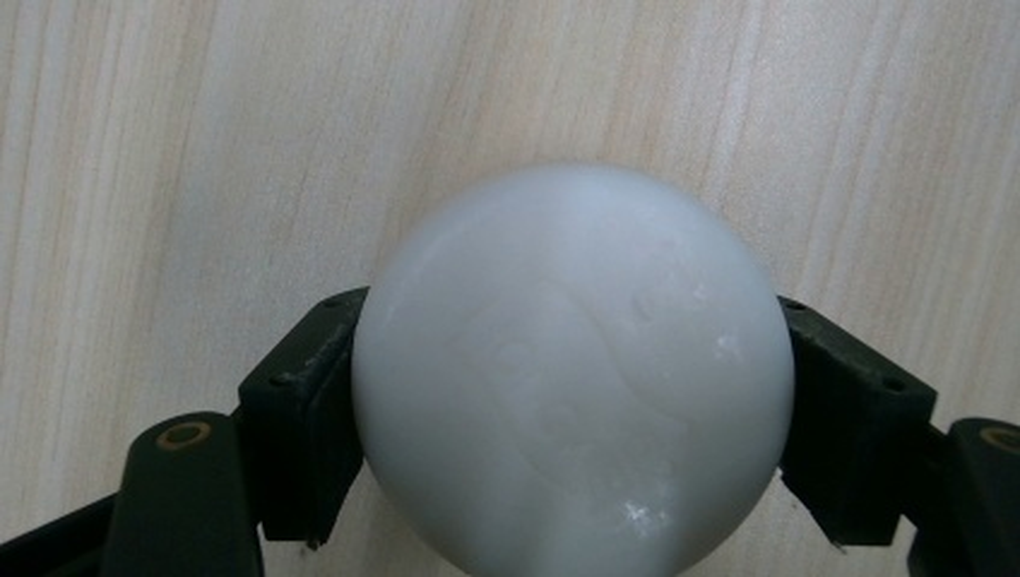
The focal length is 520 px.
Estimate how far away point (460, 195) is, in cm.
7.4
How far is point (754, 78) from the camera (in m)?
0.104
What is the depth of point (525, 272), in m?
0.066
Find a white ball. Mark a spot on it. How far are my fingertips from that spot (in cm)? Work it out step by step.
Where the fingertips would meet: at (557, 318), depth: about 11.2 cm
White ball: at (576, 359), depth: about 6.5 cm
Ahead = object depth - fingertip depth = 6.5 - 11.2 = -4.7 cm
Right of the fingertips: about -0.2 cm
Down from the fingertips: about 0.2 cm
Total distance = sqrt(ahead^2 + right^2 + down^2) = sqrt((-4.7)^2 + (-0.2)^2 + 0.2^2) = 4.7 cm
